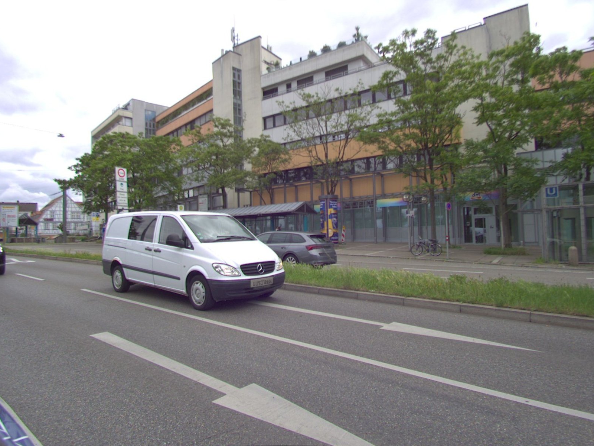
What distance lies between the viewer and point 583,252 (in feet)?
55.1

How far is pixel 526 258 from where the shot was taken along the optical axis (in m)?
19.5

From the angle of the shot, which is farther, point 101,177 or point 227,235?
point 101,177

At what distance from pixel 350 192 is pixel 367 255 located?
85.2ft

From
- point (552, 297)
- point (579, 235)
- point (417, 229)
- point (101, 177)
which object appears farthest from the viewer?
point (101, 177)

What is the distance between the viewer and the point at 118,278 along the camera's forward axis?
8504 millimetres

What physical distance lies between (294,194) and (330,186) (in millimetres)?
8741

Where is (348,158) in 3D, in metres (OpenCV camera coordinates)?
(5.28, -6.42, 38.48)

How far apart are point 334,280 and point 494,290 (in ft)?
10.8

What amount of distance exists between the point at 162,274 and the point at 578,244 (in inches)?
763

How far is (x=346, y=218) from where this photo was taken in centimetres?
3875

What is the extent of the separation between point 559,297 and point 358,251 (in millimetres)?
6361

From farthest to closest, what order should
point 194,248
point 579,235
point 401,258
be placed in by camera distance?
point 401,258
point 579,235
point 194,248

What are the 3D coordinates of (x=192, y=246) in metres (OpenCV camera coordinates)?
(-2.07, 0.45, 7.28)

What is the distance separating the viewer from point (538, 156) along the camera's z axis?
2945cm

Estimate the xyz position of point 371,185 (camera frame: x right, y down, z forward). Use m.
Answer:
(7.43, -3.64, 37.04)

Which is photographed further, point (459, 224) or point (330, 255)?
point (459, 224)

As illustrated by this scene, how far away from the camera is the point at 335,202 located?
2988 centimetres

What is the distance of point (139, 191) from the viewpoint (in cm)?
4237

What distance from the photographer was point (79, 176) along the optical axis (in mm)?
39132

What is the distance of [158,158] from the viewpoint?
4179 centimetres

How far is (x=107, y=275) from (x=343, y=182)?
1242 inches

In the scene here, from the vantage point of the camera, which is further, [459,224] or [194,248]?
[459,224]
